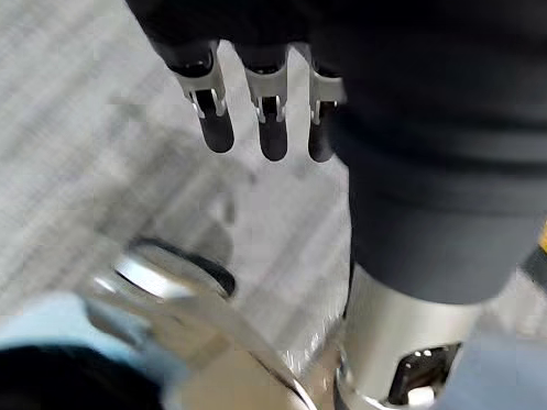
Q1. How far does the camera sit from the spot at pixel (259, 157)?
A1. 0.603 meters, roughly.

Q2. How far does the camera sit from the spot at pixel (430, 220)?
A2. 0.062 meters, roughly.

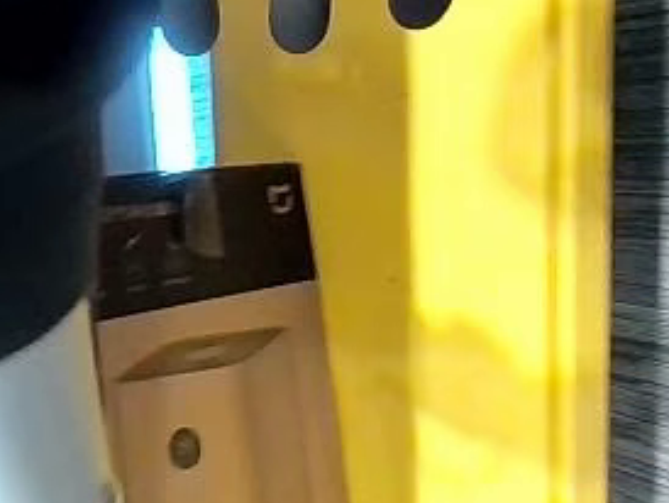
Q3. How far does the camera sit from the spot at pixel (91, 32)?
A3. 0.059 meters, roughly.

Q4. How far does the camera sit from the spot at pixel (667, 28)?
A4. 0.575 meters, roughly.

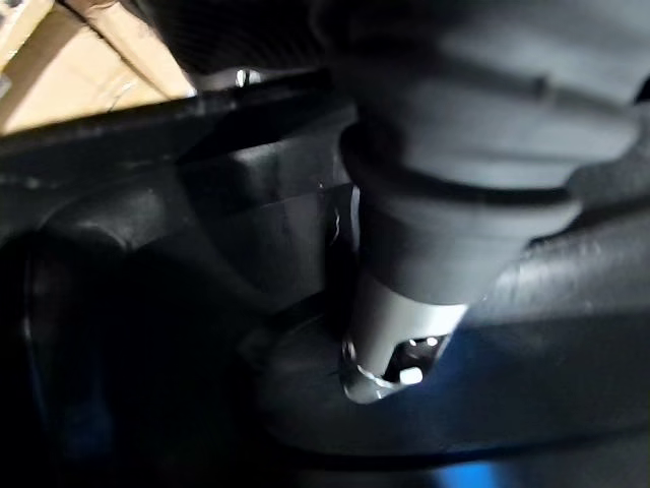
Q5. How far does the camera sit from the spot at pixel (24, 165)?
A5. 0.072 meters, roughly.

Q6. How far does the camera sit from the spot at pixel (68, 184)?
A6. 0.089 meters, roughly.

